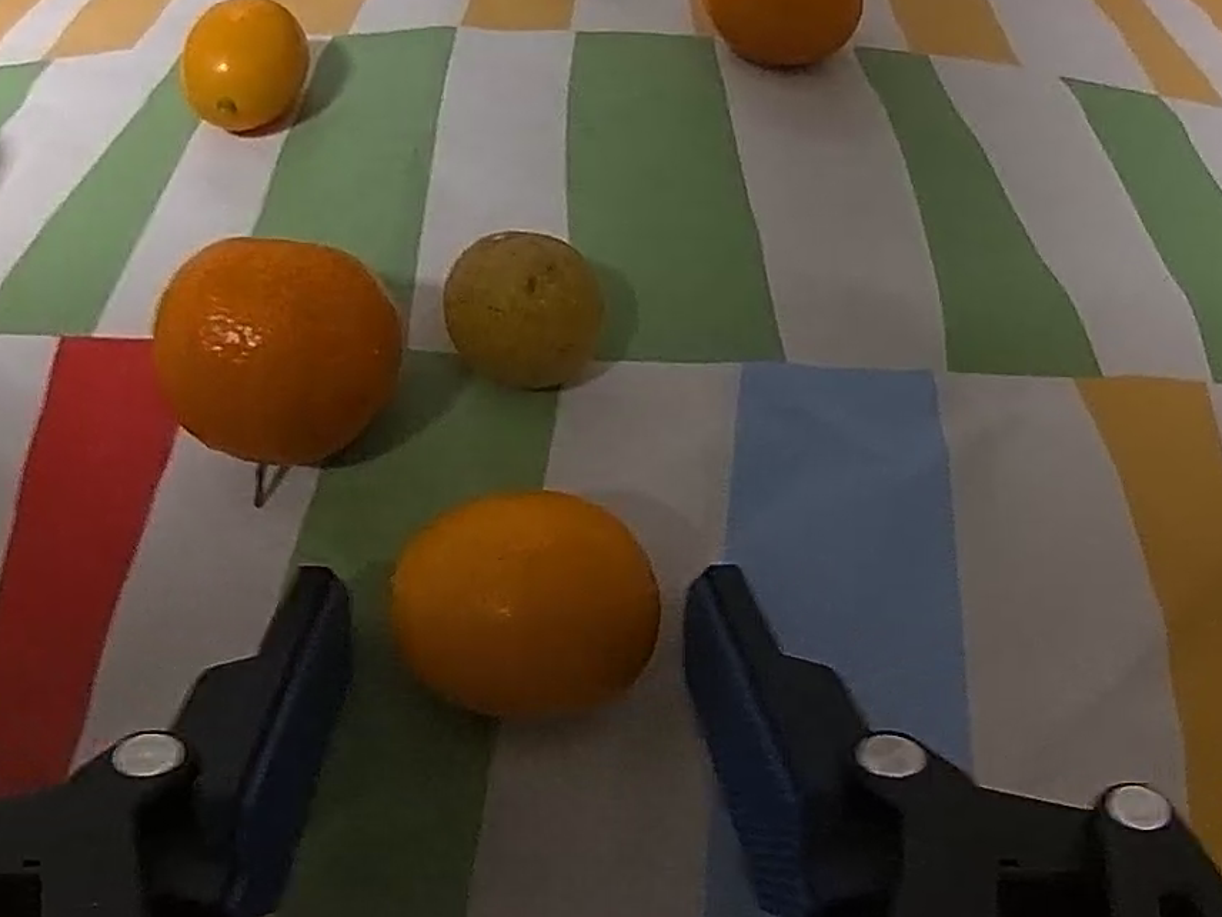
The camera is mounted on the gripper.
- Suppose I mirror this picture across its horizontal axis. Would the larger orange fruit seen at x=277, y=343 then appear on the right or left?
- left
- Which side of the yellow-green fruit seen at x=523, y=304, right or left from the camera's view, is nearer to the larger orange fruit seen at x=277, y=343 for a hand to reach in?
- left
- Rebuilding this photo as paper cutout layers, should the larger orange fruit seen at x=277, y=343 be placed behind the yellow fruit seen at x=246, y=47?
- no
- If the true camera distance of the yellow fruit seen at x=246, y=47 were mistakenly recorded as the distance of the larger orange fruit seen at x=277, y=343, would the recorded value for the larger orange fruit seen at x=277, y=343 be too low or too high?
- too high
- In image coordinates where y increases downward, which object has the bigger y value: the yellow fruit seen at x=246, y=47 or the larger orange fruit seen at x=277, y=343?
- the larger orange fruit
